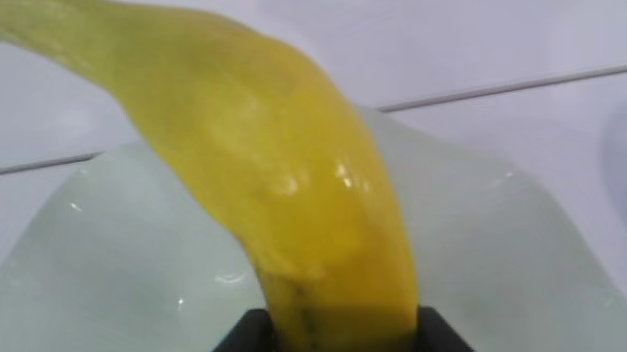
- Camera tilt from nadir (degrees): 18
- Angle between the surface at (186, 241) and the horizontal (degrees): 44
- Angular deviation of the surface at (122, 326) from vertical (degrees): 43
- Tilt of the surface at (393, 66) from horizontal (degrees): 0
